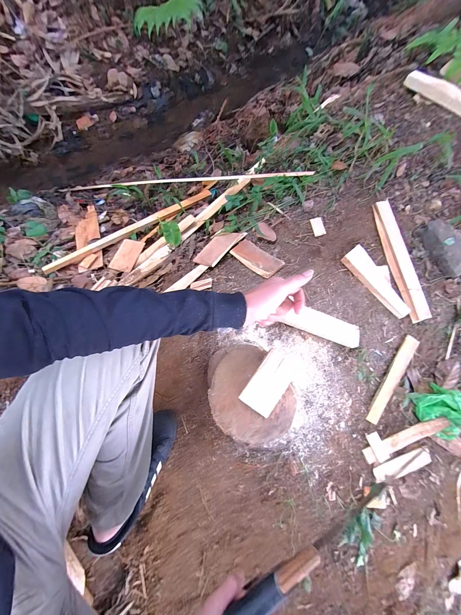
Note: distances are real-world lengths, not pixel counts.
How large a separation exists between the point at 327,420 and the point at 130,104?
245.5cm

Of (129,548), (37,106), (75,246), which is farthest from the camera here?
(37,106)

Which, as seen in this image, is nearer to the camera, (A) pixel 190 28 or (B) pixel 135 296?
(B) pixel 135 296

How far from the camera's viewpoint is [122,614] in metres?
0.493

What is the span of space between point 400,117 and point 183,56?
6.238ft

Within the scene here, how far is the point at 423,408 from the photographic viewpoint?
725mm

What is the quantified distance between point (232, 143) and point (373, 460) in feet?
5.202

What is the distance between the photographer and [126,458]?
0.402 meters

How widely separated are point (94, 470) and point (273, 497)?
0.446 metres

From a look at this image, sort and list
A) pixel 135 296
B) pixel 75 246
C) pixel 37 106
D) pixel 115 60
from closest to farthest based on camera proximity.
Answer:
pixel 135 296 → pixel 75 246 → pixel 37 106 → pixel 115 60

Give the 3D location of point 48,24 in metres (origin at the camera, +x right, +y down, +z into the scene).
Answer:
(-1.266, -1.964, 1.582)

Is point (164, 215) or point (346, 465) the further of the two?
point (164, 215)

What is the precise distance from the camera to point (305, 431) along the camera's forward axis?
0.600 metres

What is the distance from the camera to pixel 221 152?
1.312 metres

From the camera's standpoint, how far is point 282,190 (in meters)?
0.880

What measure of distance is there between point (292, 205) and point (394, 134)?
40.3 centimetres

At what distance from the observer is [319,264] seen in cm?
74.3

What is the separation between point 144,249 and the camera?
100.7 centimetres

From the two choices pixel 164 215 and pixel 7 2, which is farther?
pixel 7 2

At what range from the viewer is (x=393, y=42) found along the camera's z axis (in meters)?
1.205

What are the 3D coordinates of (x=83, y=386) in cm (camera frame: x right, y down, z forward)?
(-20.9, 11.3, 32.4)

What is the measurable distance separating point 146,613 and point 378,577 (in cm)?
60.5

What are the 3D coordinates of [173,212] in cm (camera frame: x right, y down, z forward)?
(-28.0, -46.7, 112.6)
